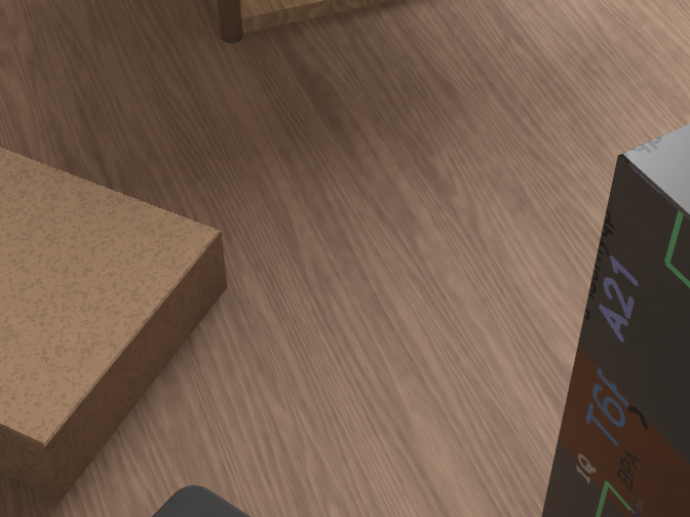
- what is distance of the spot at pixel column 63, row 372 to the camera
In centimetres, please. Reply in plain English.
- Roughly 47.7 cm.
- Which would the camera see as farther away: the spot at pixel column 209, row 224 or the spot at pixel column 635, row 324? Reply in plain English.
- the spot at pixel column 209, row 224
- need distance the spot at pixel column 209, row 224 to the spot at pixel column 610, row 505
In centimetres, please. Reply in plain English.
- Around 25.1 cm.
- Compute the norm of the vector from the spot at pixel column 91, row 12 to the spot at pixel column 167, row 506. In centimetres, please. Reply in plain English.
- Around 33.1 cm.
